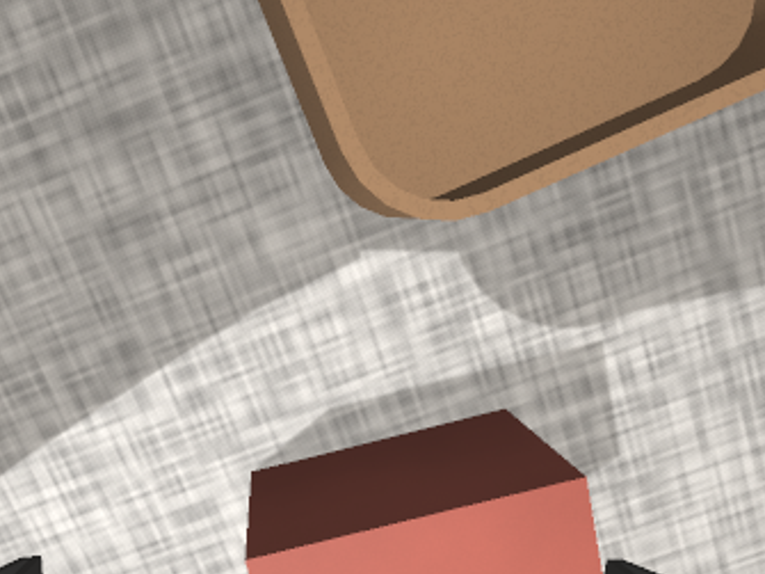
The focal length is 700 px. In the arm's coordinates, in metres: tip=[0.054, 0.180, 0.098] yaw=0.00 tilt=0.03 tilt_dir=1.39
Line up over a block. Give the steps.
Block: at (419, 547)
Going straight down, the gripper lands at: (302, 417)
Offset right in the image ≈ 0.025 m
Offset up in the image ≈ -0.015 m
Image right, in the arm's axes = (cos(yaw), sin(yaw)) = (cos(0.00), sin(0.00)) = (1.000, 0.000)
Image up, in the arm's axes = (-sin(yaw), cos(yaw)) = (0.000, 1.000)
Move = offset right * image right + offset up * image up = 0.025 * (1.000, 0.000) + (-0.015) * (0.000, 1.000) = (0.025, -0.015) m
Target = tip + move = (0.054, 0.180) + (0.025, -0.015) = (0.079, 0.165) m
Distance to move = sqrt(0.025^2 + (-0.015)^2) = 0.029 m
Already lined up (within 0.02 m)? 0.029 >= 0.02, so no
